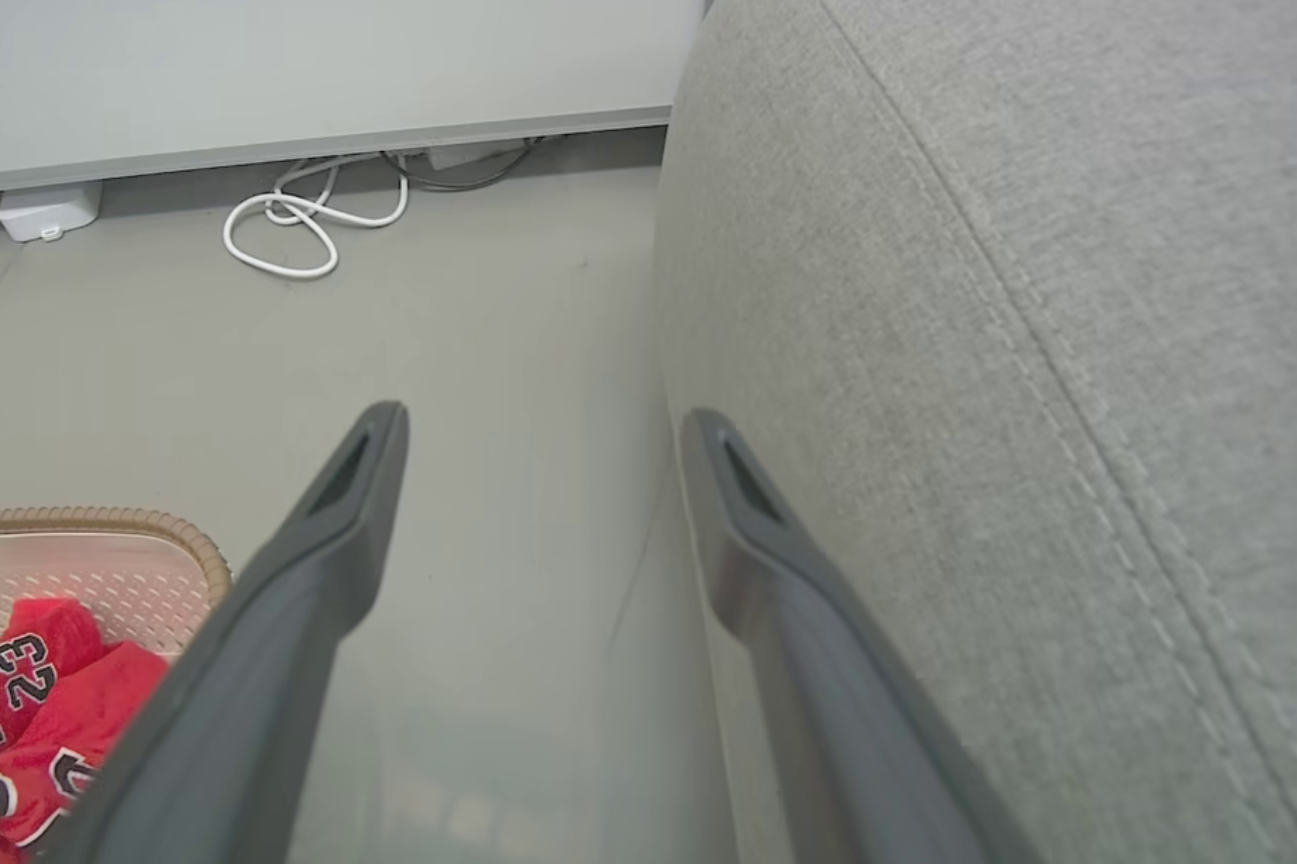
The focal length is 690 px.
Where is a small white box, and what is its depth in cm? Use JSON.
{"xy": [48, 210], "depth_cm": 71.7}
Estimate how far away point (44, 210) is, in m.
0.715
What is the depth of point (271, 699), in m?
0.063
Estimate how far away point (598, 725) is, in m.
0.406
